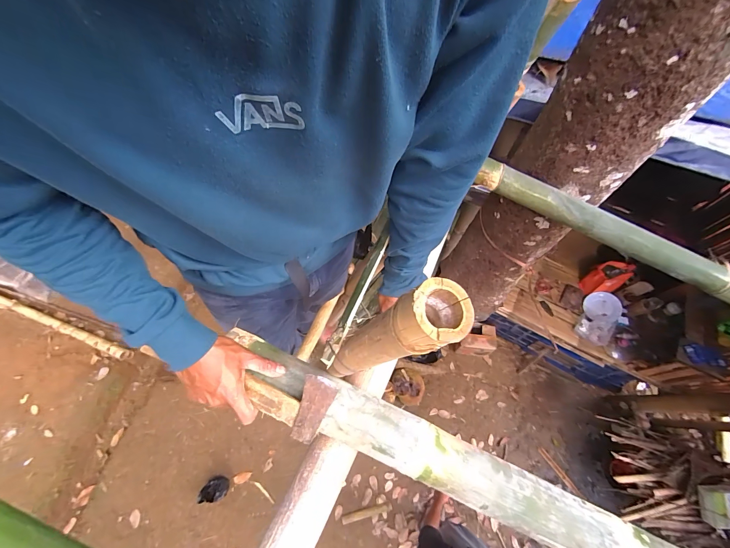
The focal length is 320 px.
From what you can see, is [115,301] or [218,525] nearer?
[115,301]

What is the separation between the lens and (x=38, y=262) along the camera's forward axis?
0.297m

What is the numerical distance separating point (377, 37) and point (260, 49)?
6.5 centimetres

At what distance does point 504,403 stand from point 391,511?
3.686ft

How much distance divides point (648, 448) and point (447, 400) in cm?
125.9

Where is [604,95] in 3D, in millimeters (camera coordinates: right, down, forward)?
(348, -259, 462)

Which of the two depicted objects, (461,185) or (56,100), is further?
(461,185)

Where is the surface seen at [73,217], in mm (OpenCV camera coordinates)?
(-281, -55, 307)

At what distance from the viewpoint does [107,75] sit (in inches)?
6.53

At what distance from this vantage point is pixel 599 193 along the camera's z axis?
1.975 ft

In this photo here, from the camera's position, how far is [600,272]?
2.082m

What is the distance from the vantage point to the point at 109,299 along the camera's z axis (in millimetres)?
336

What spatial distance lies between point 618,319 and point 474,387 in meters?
1.077

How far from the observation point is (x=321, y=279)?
1.990 feet

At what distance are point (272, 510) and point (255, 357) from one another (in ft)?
7.726

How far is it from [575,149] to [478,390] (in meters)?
2.303

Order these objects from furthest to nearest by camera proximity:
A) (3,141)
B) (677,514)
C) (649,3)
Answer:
1. (677,514)
2. (649,3)
3. (3,141)

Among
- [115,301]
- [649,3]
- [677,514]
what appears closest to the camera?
[115,301]

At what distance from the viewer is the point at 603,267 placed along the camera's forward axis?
6.901 feet

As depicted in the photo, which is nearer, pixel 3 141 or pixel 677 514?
pixel 3 141

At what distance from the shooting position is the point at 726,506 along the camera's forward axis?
1.683m

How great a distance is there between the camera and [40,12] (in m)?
0.142

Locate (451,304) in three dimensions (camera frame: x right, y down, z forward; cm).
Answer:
(6.3, 2.2, 23.1)
